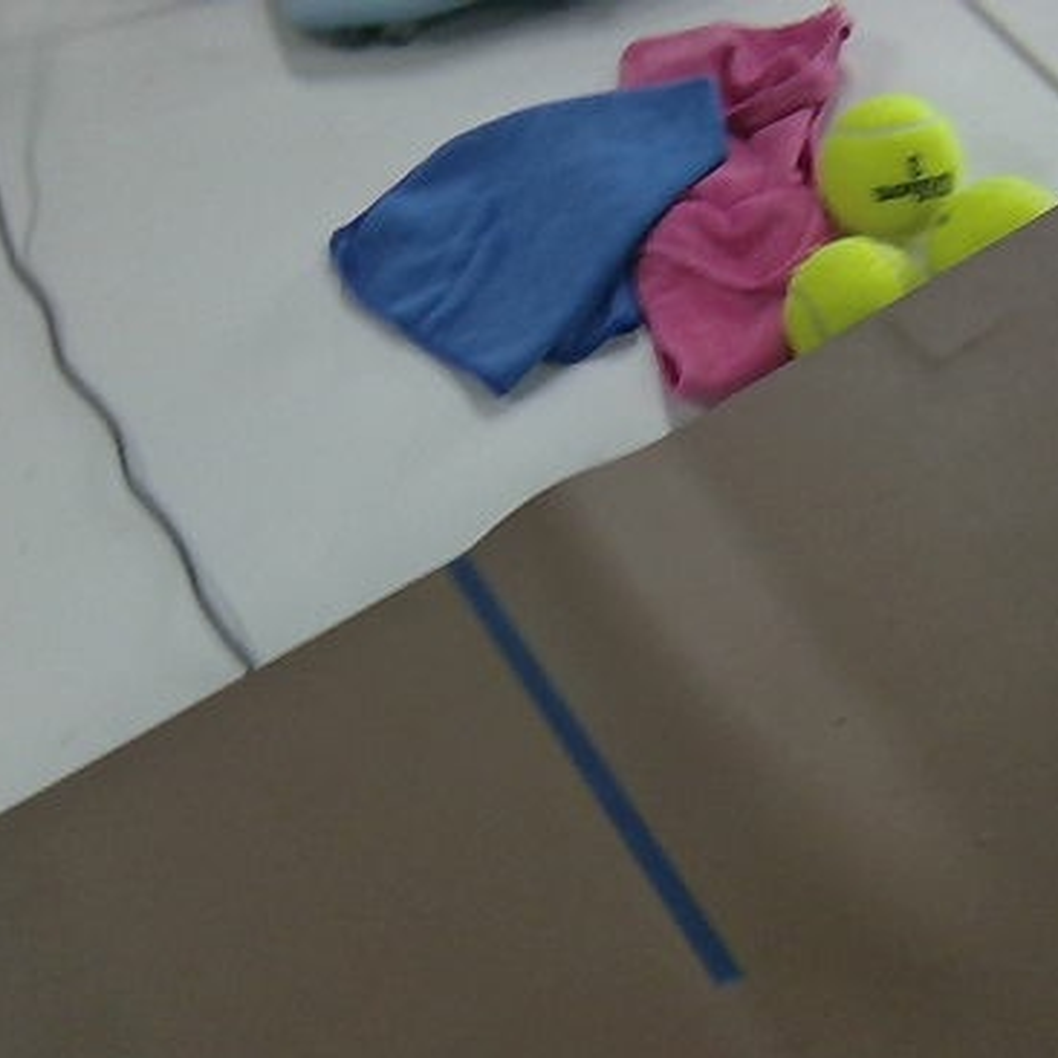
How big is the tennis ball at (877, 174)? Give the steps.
Real span ≈ 7.0 cm
Opposite edges: (834, 218), (938, 114)
Span in the image = √((938 − 834)² + (218 − 114)²) = 147 px
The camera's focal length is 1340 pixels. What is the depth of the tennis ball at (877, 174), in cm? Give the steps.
Depth = focal length × real span ÷ span in the image = 1340 × 7.0 ÷ 147 = 63.8 cm
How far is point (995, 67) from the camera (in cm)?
72.9
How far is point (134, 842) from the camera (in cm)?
48.5
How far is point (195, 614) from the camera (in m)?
0.626
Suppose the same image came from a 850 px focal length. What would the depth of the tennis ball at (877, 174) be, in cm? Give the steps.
Depth = focal length × real span ÷ span in the image = 850 × 7.0 ÷ 147 = 40.5 cm
